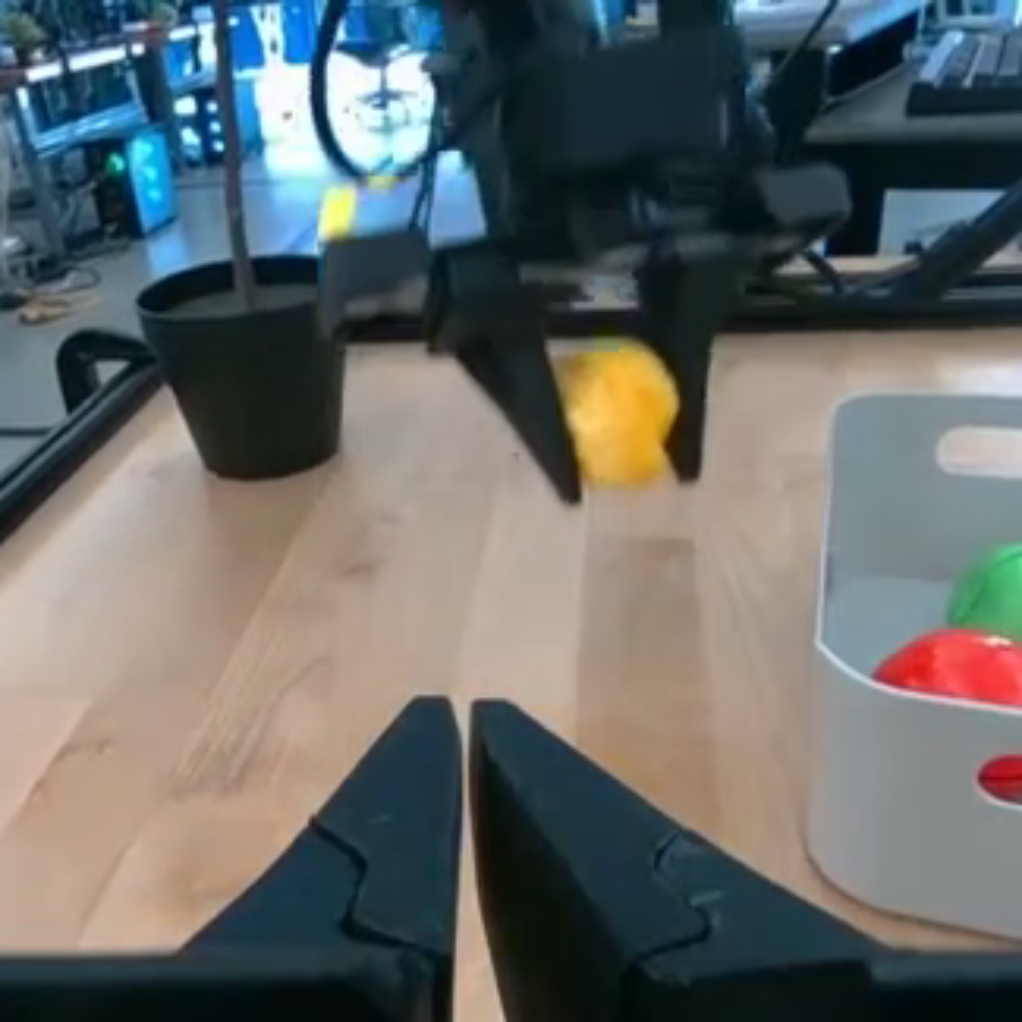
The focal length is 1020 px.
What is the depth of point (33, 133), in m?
4.541
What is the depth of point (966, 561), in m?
0.411
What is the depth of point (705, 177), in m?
0.321
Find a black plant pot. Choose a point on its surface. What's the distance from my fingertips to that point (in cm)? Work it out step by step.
Where the fingertips would meet: pixel (470, 753), depth ~ 11.0 cm
Black plant pot: pixel (253, 366), depth ~ 51.8 cm
Ahead = object depth - fingertip depth = 51.8 - 11.0 = 40.8 cm
Right of the fingertips ~ -7.3 cm
Down from the fingertips ~ -12.6 cm
Distance = sqrt(ahead**2 + right**2 + down**2) = sqrt(40.8**2 + (-7.3)**2 + (-12.6)**2) = 43.3 cm
